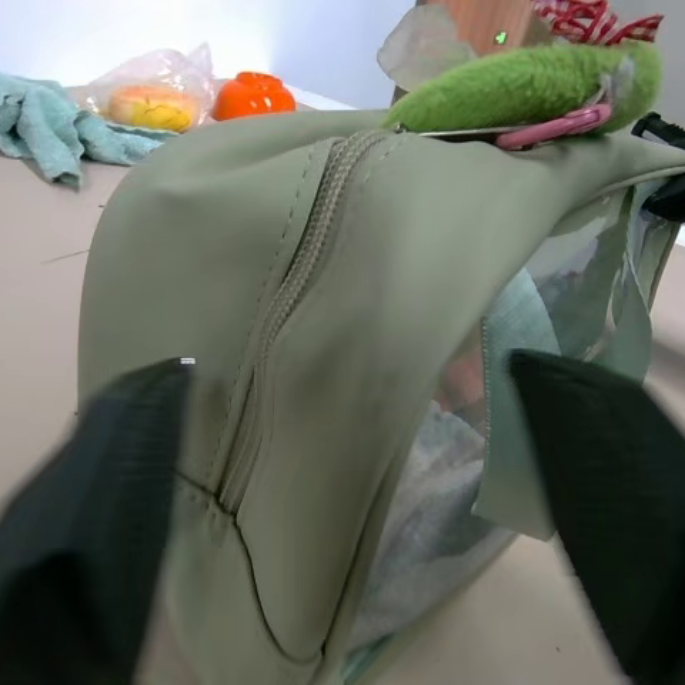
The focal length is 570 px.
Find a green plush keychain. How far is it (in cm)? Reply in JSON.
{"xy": [525, 84], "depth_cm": 11.9}
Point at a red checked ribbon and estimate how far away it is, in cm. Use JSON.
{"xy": [590, 22], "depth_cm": 12.2}
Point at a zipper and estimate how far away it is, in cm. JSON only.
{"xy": [348, 153], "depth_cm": 11.2}
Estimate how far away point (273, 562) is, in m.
0.112
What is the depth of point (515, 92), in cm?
11.9
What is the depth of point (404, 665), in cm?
17.5
